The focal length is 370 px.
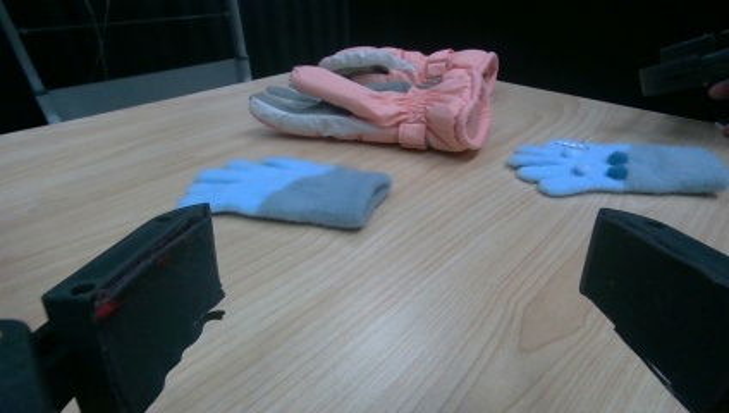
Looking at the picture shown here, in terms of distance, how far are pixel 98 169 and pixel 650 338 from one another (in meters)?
0.35

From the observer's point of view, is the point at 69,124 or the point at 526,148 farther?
the point at 69,124

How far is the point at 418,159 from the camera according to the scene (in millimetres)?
302

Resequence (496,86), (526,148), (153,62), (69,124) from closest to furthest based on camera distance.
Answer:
1. (526,148)
2. (69,124)
3. (496,86)
4. (153,62)

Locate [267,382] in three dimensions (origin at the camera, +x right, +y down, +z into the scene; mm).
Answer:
(-37, 67, 141)

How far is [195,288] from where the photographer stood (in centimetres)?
8.2

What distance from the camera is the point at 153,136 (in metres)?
0.35

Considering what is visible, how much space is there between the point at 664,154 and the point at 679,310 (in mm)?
259

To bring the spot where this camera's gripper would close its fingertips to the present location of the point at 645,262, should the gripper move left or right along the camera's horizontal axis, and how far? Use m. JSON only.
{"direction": "right", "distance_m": 0.044}

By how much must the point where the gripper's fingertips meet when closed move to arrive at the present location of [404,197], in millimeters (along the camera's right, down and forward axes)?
(18, -14, 140)

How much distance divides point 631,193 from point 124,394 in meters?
0.29

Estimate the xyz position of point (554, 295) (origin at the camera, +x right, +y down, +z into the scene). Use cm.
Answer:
(9.0, 4.2, 17.6)

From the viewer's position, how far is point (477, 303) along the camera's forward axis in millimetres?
173

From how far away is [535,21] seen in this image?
65.5 cm

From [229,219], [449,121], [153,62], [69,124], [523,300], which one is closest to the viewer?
[523,300]

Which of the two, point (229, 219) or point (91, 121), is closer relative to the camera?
point (229, 219)

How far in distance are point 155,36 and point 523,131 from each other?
1.84 m

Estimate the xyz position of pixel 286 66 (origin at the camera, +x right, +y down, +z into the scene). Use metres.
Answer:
(-0.443, -0.796, 2.107)

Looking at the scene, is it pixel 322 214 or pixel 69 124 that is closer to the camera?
pixel 322 214

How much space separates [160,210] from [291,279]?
0.386ft

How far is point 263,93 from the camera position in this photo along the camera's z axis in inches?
13.40

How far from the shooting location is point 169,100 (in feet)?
1.49

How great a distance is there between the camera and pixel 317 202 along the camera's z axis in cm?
22.8

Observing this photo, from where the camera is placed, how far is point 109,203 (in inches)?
9.94

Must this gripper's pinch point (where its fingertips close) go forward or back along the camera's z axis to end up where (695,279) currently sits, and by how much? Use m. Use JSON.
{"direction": "back", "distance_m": 0.052}

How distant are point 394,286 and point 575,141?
0.23m

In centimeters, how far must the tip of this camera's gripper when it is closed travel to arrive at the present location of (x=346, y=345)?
6.7
